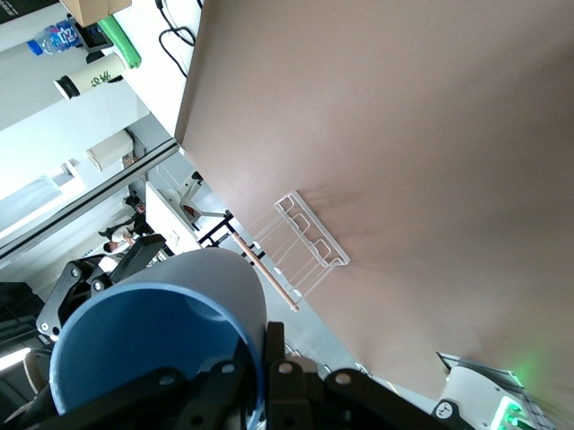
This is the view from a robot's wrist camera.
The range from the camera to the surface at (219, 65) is 28.7 in.
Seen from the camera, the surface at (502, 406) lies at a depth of 24.0 in.
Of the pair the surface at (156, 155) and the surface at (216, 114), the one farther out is the surface at (156, 155).
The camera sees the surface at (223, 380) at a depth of 4.4 in.
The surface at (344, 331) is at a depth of 50.2 in.
